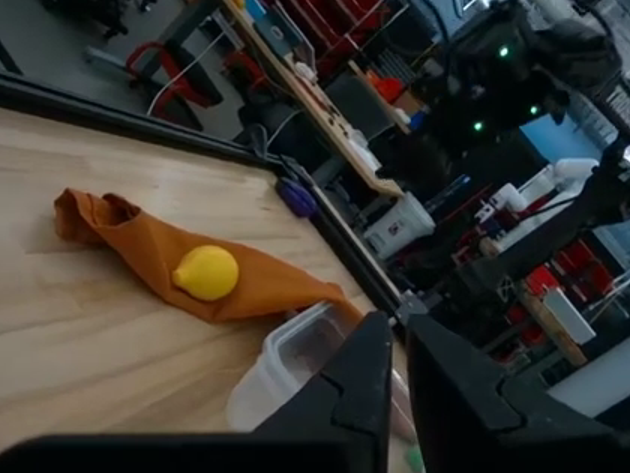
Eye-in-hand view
- the orange cloth at 96,221 lateral displacement from the jaws: 179 mm to the left
- the yellow fruit at 206,274 left/right from fingers: 126 mm to the left
- fingers to the orange cloth at 96,221 forward along the gripper's axis: 208 mm
- the yellow fruit at 206,274 depth (from camera): 376 mm
